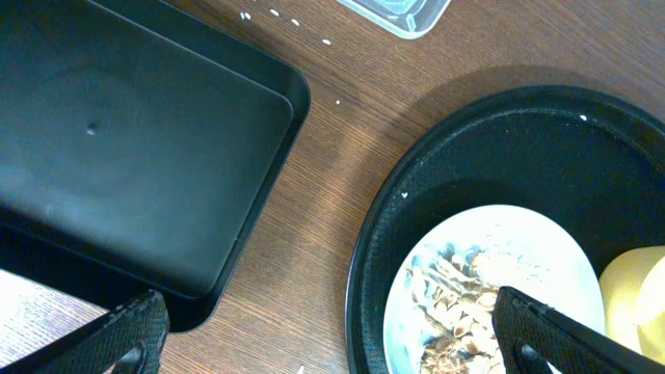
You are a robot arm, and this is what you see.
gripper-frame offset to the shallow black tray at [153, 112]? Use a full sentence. Move 13.2 cm to the left, 1.3 cm up and 17.4 cm forward.
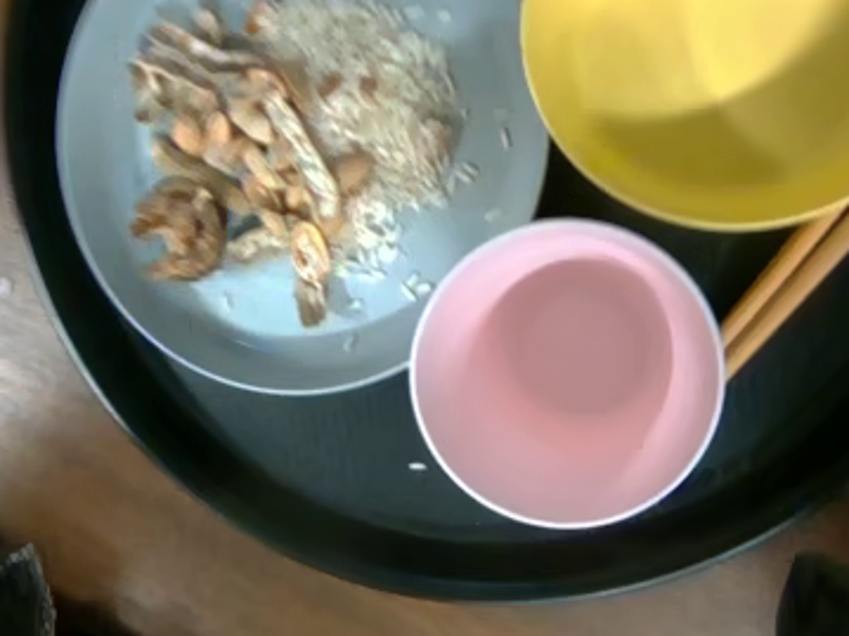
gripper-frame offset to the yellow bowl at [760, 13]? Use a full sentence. Move 11.2 cm to the right, 5.5 cm up and 19.1 cm forward.
